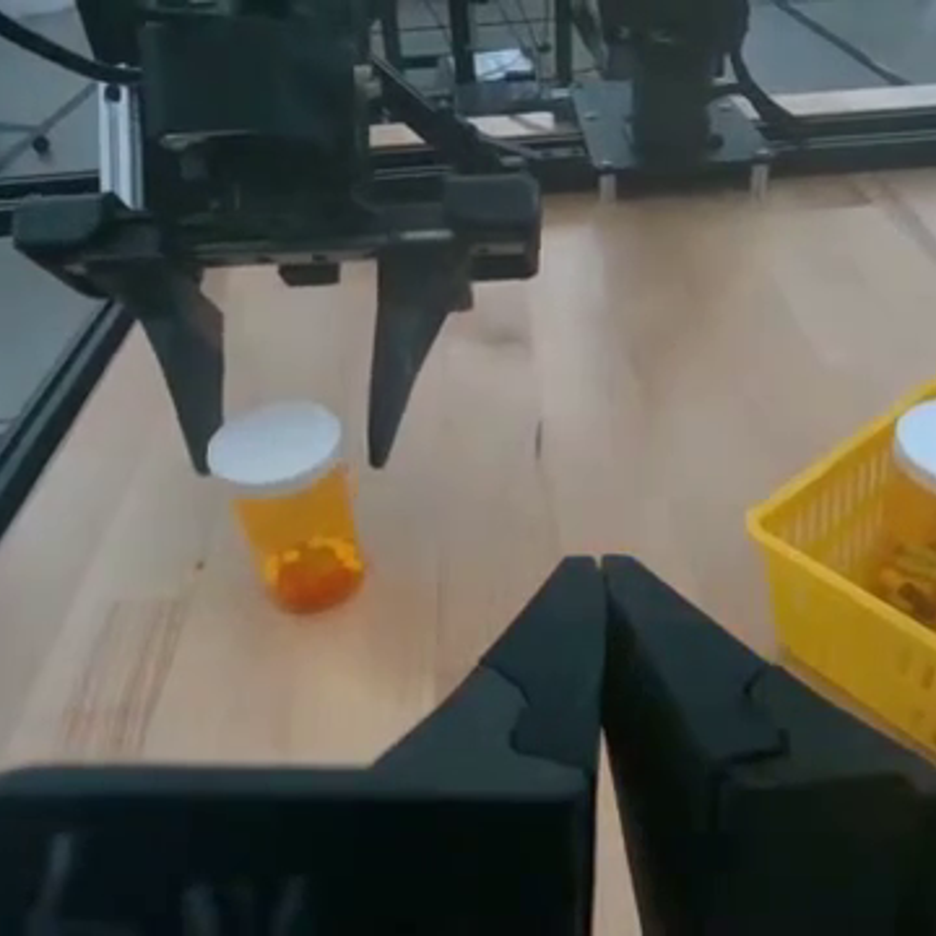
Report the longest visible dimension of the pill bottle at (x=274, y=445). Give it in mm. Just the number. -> 77
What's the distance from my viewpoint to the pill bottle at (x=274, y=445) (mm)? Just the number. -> 287
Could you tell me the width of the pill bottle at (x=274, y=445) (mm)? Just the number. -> 39
